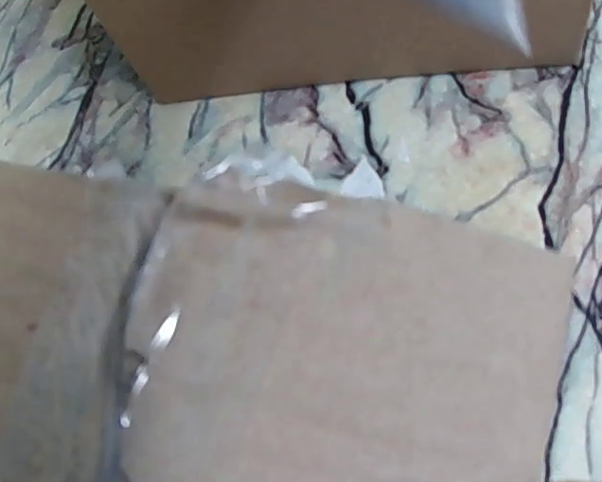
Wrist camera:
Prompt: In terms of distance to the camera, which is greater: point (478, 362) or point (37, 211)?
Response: point (37, 211)

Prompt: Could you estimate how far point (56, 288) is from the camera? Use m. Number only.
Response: 0.11

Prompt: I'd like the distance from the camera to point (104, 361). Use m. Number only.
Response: 0.11

